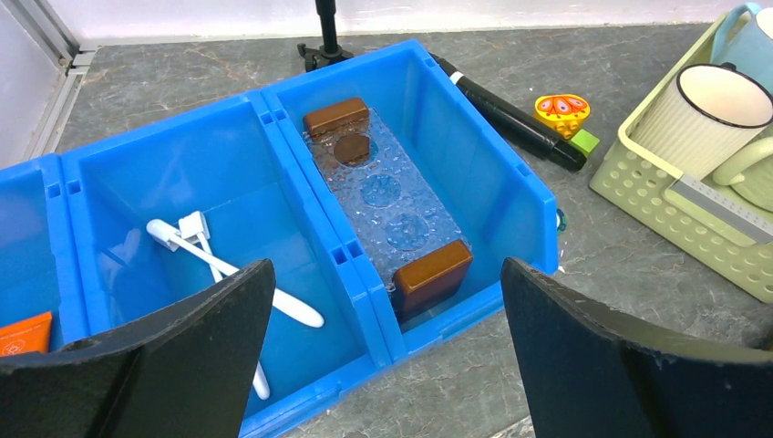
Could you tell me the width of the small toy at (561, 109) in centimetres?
5.4 centimetres
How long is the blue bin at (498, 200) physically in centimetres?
24.5 centimetres
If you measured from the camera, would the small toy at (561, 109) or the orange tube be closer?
the orange tube
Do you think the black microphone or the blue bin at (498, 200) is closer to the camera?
the blue bin
